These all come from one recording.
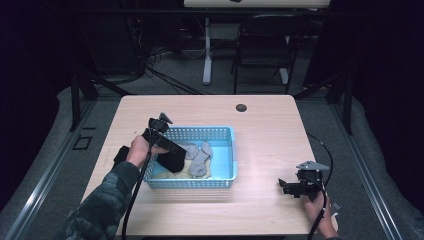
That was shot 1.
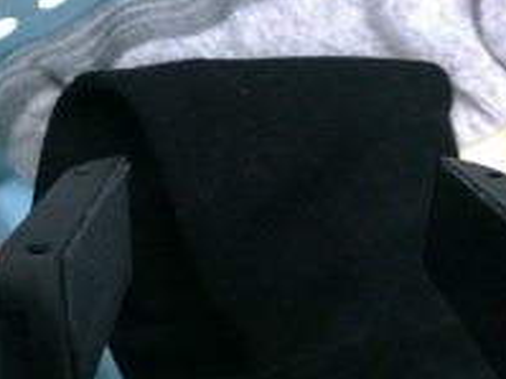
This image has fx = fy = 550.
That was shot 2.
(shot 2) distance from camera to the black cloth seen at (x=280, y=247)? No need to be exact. 107 mm or so.
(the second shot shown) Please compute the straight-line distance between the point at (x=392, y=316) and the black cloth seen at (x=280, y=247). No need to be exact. ~34 mm
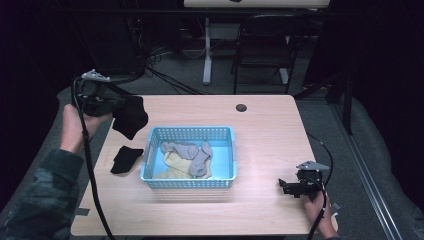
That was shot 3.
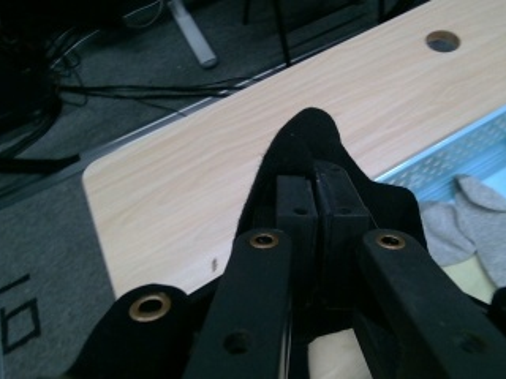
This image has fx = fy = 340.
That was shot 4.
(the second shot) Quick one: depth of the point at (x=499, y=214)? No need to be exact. Depth: 84 mm.
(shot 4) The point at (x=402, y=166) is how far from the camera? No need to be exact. It's roughly 312 mm from the lens.
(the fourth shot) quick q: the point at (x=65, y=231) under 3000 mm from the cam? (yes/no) Yes.
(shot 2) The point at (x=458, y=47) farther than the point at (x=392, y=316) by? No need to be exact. Roughly 32 mm.
